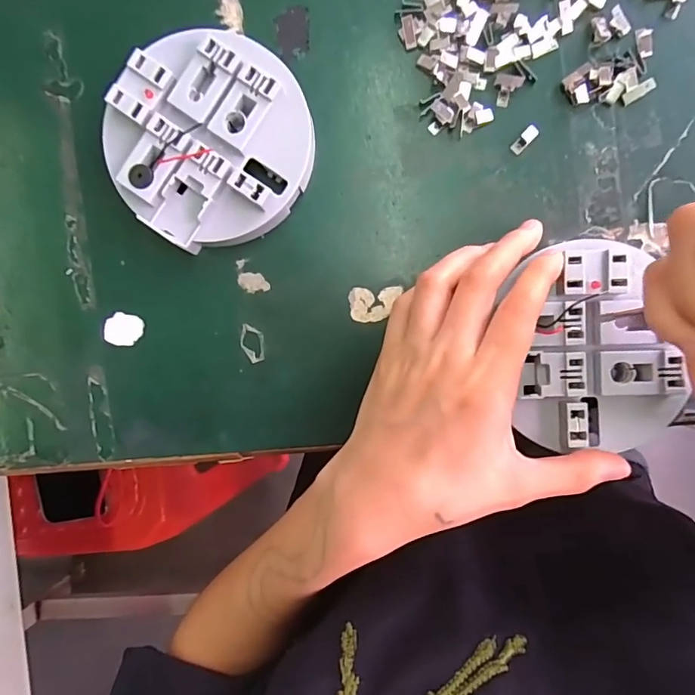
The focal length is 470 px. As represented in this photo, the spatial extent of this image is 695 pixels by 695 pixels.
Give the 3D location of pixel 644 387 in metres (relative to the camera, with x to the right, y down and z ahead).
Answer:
(0.140, 0.019, 0.221)

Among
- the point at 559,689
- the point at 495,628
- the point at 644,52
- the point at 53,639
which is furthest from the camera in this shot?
the point at 53,639

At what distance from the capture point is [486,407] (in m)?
0.192

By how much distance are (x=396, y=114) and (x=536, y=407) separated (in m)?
0.166

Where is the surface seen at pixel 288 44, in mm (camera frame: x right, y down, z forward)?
(-31, -159, 247)

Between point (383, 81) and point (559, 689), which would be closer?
point (559, 689)

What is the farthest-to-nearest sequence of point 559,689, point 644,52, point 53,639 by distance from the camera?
1. point 53,639
2. point 644,52
3. point 559,689

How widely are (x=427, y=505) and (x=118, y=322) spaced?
186mm

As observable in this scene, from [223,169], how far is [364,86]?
87mm

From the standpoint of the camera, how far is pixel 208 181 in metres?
0.229

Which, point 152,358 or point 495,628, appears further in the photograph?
point 152,358

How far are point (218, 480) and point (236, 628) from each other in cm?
40.7

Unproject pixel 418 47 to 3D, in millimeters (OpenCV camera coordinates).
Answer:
(36, -155, 242)

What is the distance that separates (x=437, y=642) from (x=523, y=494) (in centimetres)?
7.5

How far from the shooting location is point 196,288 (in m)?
0.254

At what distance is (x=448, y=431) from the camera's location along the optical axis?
0.195m

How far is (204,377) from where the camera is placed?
252mm

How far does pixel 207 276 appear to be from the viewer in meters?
0.252

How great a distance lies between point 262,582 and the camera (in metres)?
0.252

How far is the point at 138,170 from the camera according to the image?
231 millimetres

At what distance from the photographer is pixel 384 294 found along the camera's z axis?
24.7 cm

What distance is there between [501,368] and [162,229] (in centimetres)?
17.8

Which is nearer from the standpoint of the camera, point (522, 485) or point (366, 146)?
point (522, 485)
